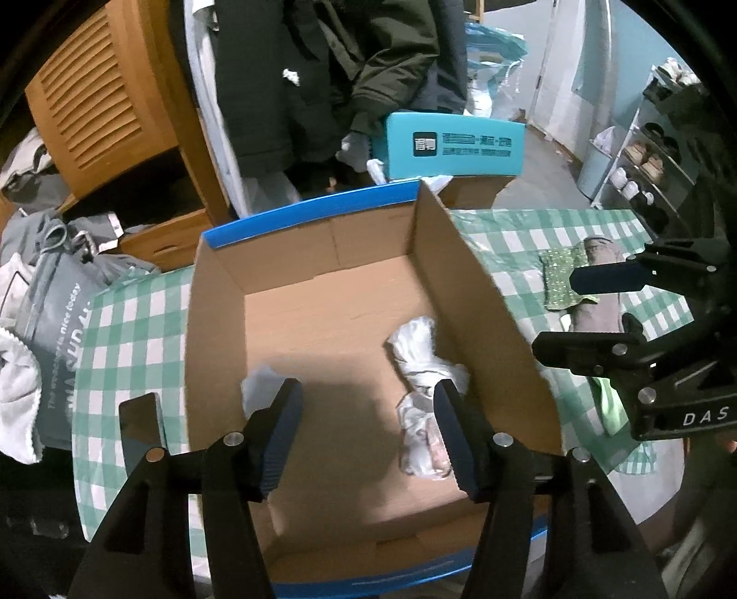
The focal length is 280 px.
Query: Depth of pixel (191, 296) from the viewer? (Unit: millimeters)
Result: about 199 mm
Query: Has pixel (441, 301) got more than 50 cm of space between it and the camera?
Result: no
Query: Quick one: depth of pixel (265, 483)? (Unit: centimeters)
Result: about 6.5 cm
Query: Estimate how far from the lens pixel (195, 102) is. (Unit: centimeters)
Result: about 44.0 cm
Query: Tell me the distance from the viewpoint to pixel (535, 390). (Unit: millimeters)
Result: about 154 mm
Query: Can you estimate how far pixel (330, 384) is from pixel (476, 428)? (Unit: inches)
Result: about 8.2 in
